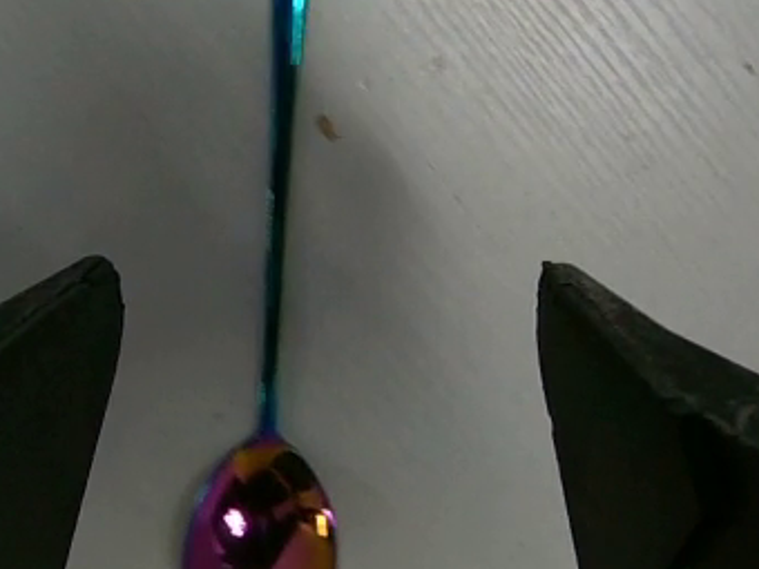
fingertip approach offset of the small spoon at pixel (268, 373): 0.020 m
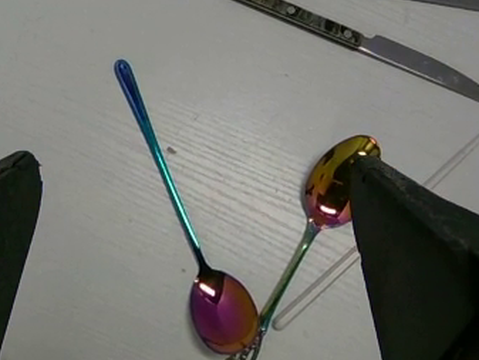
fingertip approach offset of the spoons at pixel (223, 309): 0.035 m
